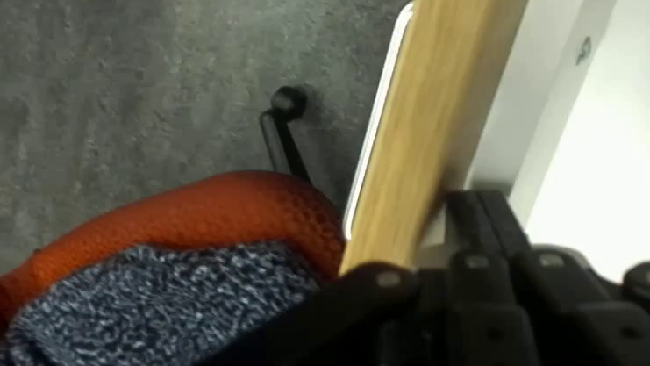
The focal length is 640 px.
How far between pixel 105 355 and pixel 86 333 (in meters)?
0.037

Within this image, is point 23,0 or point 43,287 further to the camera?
point 23,0

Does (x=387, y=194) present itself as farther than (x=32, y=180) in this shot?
No

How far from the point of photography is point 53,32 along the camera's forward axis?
62.59 inches

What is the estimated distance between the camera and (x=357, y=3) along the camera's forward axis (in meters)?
1.135

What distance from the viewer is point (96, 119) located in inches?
63.28

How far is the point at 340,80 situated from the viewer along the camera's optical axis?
3.948 feet

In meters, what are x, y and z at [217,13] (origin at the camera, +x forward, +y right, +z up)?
(1.307, -0.219, 0.346)

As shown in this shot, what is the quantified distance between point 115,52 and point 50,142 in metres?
0.388

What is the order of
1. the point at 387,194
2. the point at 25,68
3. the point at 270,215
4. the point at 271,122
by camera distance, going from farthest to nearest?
the point at 25,68
the point at 271,122
the point at 270,215
the point at 387,194

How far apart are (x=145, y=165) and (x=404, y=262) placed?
4.825 feet

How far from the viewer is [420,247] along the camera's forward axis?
16.7 cm

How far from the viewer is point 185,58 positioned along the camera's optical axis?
1391 millimetres

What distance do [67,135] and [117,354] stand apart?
1116 millimetres

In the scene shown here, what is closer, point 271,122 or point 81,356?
point 81,356

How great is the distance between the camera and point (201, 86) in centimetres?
139.2

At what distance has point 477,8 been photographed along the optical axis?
14.1 cm

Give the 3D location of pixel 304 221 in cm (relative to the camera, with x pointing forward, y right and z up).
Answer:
(67.1, -2.0, -4.0)

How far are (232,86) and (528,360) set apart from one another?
4.251ft

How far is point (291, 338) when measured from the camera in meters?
0.105

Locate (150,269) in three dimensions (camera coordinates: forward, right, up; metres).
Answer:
(0.683, -0.180, -0.089)

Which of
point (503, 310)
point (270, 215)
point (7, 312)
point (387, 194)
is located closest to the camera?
point (503, 310)

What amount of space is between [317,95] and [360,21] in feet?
0.577
